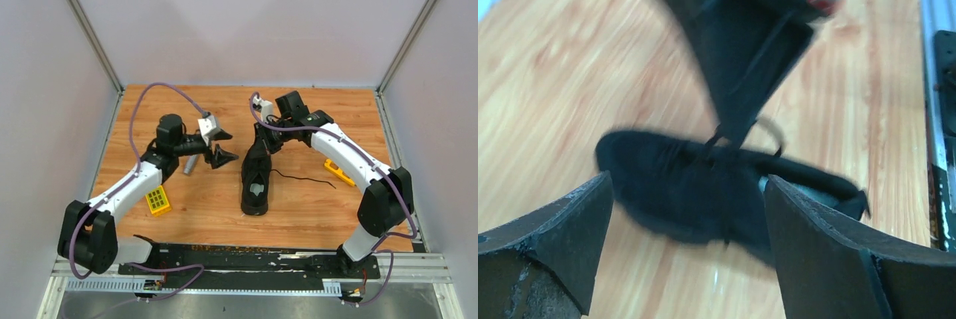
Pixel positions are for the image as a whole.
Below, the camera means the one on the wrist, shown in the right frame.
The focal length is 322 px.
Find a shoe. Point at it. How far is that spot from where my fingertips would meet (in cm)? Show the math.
Where the fingertips would meet: pixel (688, 181), depth ≈ 14.9 cm
Shoe: pixel (668, 185), depth ≈ 30.7 cm
Ahead = object depth − fingertip depth = 30.7 − 14.9 = 15.8 cm
Right of the fingertips ≈ -2.1 cm
Down from the fingertips ≈ 2.3 cm
Distance = √(ahead² + right² + down²) = √(15.8² + (-2.1)² + 2.3²) = 16.1 cm
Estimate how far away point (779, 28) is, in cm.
16.4
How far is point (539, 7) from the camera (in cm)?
55.4
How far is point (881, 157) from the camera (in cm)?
39.7
